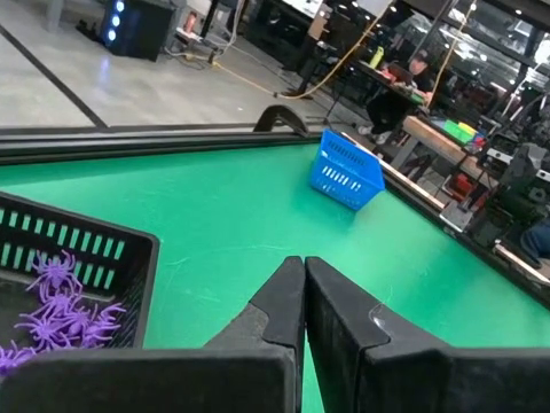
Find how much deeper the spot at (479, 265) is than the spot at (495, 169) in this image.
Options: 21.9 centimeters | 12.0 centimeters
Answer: 12.0 centimeters
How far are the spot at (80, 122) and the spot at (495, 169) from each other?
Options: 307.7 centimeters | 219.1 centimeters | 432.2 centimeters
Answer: 219.1 centimeters
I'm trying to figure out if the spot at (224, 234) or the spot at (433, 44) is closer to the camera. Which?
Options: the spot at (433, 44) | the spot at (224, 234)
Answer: the spot at (224, 234)
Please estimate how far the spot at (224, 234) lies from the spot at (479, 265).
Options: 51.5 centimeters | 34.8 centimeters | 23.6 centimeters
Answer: 51.5 centimeters
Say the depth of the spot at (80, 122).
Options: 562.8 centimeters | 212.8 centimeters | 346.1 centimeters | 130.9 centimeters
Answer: 212.8 centimeters
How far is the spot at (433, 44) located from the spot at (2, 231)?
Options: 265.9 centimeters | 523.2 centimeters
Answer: 523.2 centimeters
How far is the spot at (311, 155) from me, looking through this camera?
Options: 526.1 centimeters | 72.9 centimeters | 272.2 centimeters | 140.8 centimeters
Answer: 72.9 centimeters
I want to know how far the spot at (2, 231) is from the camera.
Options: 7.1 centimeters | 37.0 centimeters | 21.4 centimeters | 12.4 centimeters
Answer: 21.4 centimeters
